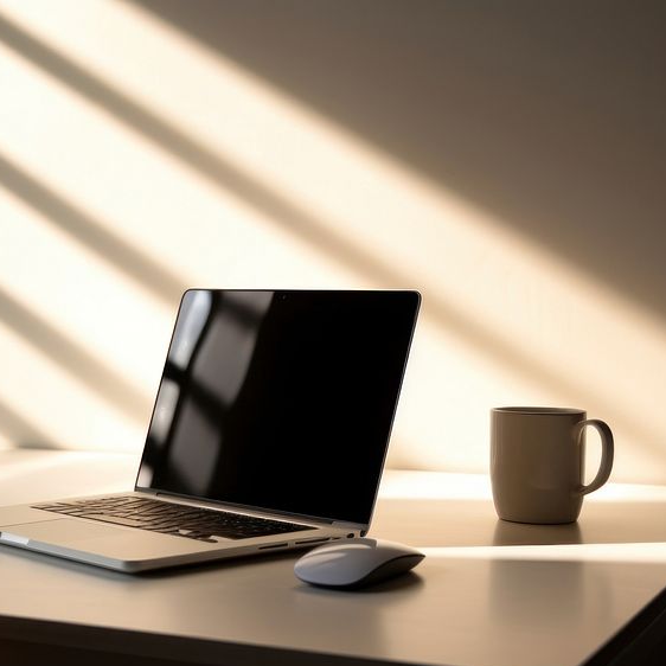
depth of the white computer mouse:
129 centimeters.
the laptop @ (242, 435) to the white computer mouse @ (356, 563) dist:
31 centimeters.
the ceramic mug @ (543, 462) ↔ the laptop keyboard @ (172, 518) distance:
32 centimeters.
